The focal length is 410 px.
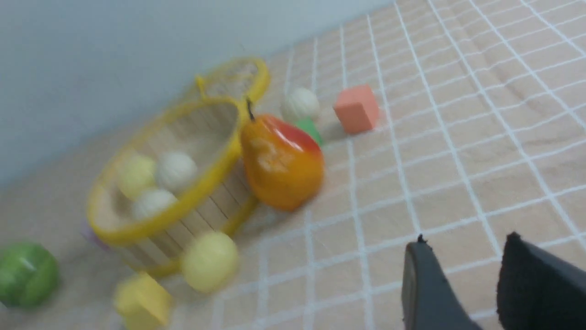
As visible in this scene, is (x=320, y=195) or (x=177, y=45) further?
(x=177, y=45)

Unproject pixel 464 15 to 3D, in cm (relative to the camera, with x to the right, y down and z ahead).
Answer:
(21.5, -20.8, 55.2)

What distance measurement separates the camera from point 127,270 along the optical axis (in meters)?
0.50

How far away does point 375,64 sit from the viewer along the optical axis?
572 mm

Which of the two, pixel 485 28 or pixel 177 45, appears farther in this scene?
pixel 177 45

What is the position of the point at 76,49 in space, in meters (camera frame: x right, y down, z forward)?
(-0.420, -0.228, 0.777)

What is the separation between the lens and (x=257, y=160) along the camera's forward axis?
38.6cm

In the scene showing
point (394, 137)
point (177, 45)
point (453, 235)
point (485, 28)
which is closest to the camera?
point (453, 235)

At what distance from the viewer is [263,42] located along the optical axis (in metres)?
0.77

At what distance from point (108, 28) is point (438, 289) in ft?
2.67

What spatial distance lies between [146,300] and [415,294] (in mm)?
361

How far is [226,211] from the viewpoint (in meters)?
0.43

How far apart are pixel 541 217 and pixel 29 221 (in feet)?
2.76

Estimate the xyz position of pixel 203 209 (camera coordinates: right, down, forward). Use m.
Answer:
(-0.098, 0.037, 0.417)

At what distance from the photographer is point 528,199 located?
29.9 cm

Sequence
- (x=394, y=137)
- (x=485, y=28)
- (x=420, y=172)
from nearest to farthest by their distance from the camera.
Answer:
(x=420, y=172) < (x=394, y=137) < (x=485, y=28)

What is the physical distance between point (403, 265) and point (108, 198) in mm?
392

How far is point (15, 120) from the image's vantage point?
867 millimetres

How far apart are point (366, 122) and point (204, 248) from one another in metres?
0.21

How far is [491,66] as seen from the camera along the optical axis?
17.50 inches

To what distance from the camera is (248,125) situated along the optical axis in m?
0.39

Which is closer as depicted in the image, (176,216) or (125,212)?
(176,216)

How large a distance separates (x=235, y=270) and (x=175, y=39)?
527 millimetres
